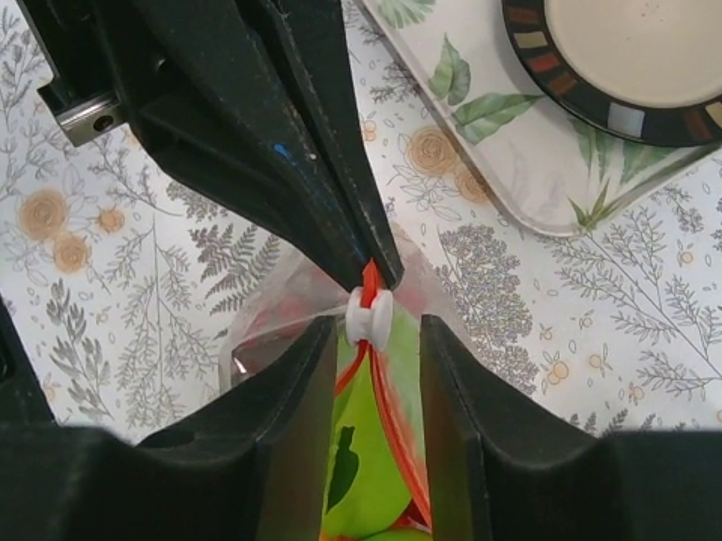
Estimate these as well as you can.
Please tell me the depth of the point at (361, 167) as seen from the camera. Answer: 14.7 centimetres
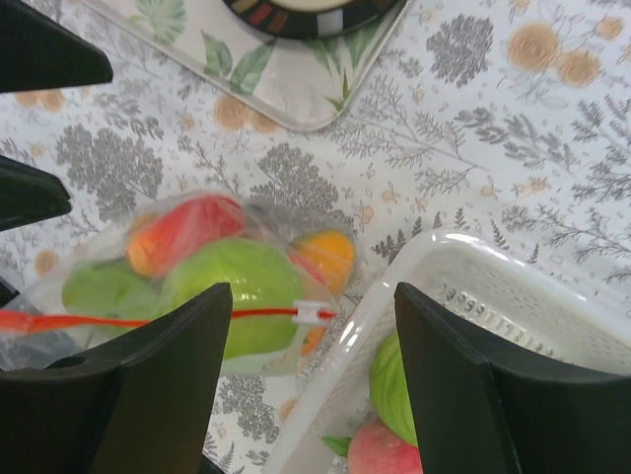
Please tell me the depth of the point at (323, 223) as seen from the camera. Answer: 38.5 centimetres
